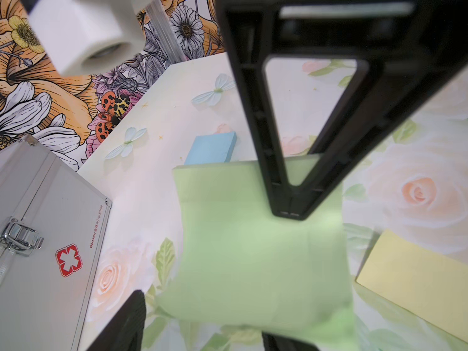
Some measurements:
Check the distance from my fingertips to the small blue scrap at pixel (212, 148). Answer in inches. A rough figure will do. 11 inches from the fingertips.
